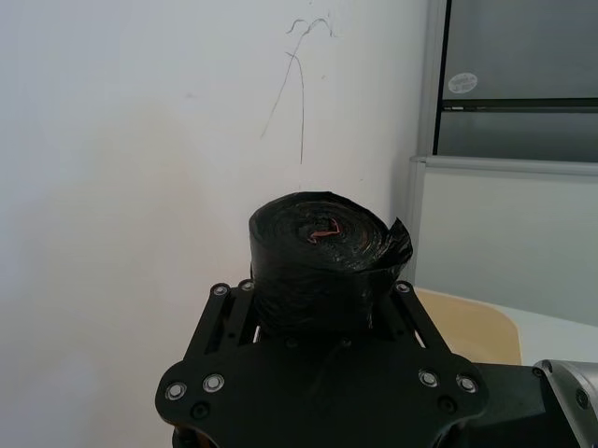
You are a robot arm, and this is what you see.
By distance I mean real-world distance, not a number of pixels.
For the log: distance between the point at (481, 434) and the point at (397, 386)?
I'd say 3.5cm.

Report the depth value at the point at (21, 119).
About 15.3cm.

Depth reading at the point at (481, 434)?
Estimated at 11.1cm.

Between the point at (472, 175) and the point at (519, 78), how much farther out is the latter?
Just about 33.7cm.

